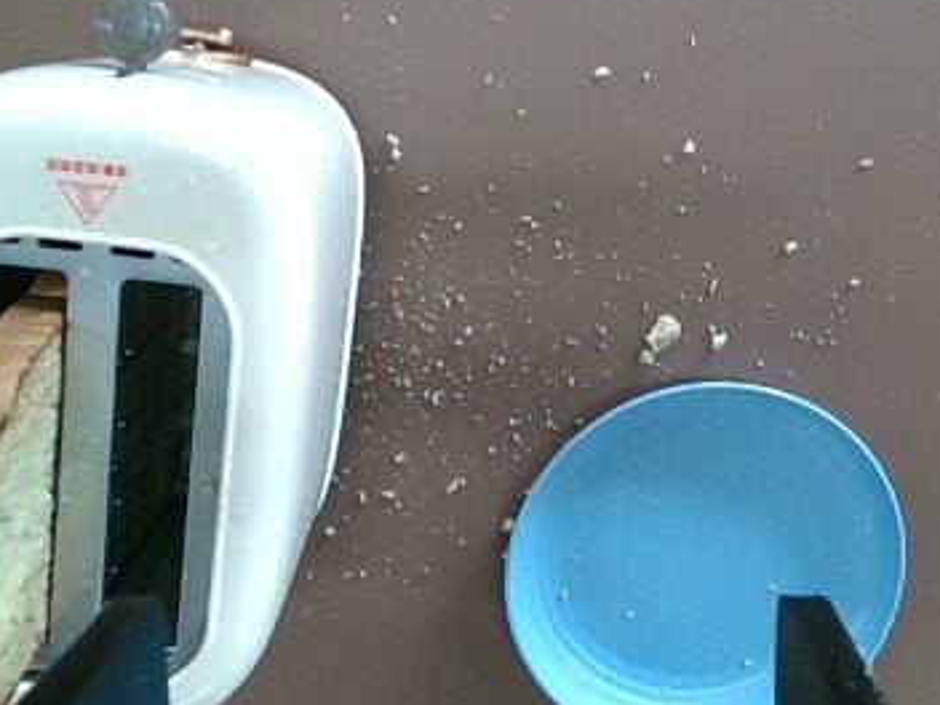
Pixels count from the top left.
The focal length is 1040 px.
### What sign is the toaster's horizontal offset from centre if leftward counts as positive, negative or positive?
positive

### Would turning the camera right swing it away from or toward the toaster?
away from

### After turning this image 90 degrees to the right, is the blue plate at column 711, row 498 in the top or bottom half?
bottom

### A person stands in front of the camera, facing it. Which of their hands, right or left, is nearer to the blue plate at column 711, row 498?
left

